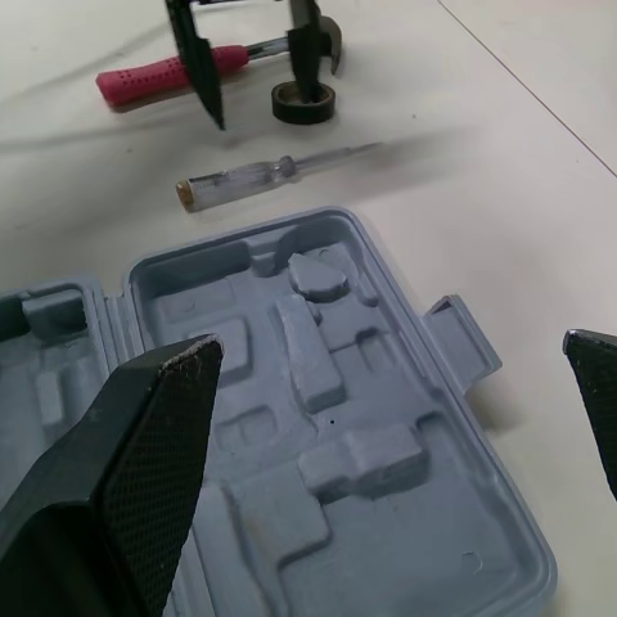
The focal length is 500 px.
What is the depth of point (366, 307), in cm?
24.1
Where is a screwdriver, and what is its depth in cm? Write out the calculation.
Position in the image: (199, 193)
Edge pixels: (179, 198), (348, 157)
Size in pixels = sqrt((348 - 179)^2 + (198 - 157)^2) = 174 px
Real size: about 10.4 cm
Distance = focal length * real size / size in pixels = 500 * 10.4 / 174 = 29.9 cm
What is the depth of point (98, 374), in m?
0.211
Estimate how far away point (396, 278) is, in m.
0.260
